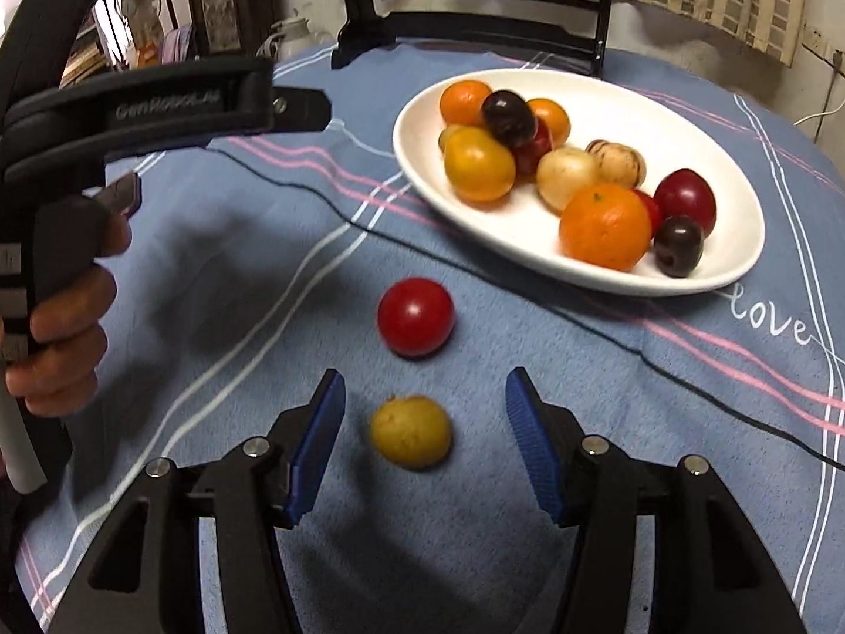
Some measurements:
Tell me if the red fruit at pixel 414,310 would slide into a 5.9 cm opening without touching the sides. Reply YES or NO. YES
Say the depth of the red fruit at pixel 414,310. Report lengths in centimetres. Leave out the unit. 13.7
Checking: how far is the white plate at pixel 521,225 from the small yellow fruit at pixel 411,430? Report lengths in centimetres. Leave out the unit. 12.3
Quick one: depth of the white plate at pixel 521,225? Report lengths in centimetres. Leave out the unit. 18.6
